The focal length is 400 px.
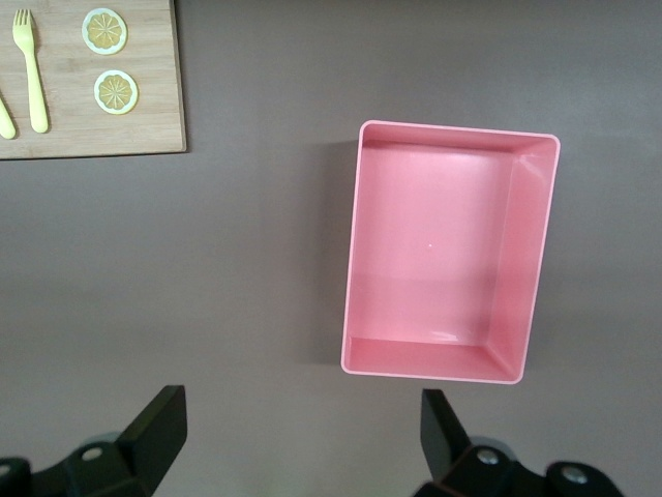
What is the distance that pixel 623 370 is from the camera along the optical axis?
2.046 ft

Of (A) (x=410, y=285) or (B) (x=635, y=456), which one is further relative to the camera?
(B) (x=635, y=456)

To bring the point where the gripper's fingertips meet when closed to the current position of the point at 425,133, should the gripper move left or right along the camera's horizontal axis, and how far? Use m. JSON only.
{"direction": "right", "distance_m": 0.127}

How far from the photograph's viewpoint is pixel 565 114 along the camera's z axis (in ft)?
1.844

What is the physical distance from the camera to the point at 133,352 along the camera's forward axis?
628 millimetres

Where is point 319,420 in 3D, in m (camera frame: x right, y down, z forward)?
(-0.024, 0.276, 0.645)

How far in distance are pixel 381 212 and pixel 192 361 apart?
37.5 cm

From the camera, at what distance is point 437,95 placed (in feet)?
1.838

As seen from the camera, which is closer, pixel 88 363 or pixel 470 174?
pixel 470 174

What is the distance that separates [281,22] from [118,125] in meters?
0.271

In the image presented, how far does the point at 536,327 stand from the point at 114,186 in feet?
2.201

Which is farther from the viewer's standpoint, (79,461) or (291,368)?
(291,368)

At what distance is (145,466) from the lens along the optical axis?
0.118 meters

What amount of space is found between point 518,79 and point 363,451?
615 millimetres

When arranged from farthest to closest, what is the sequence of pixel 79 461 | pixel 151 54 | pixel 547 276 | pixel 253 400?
pixel 253 400 > pixel 547 276 > pixel 151 54 > pixel 79 461

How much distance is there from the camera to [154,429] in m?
0.123

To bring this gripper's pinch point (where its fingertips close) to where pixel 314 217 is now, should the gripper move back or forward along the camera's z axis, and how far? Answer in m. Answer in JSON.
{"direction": "forward", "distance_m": 0.427}

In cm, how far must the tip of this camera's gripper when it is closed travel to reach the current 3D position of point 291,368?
48.6

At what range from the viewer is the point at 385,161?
0.573 meters

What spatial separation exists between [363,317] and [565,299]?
0.309 m

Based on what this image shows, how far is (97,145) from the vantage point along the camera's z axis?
568 mm

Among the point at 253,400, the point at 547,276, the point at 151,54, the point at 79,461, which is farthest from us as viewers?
the point at 253,400

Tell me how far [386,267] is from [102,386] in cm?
49.1

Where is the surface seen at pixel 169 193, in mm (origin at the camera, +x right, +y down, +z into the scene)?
(-242, -84, 587)

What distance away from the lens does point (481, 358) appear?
580 millimetres

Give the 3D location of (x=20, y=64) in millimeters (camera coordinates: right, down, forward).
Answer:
(-434, -257, 550)

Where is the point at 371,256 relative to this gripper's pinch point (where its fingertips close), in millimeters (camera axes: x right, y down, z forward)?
(67, -51, 432)
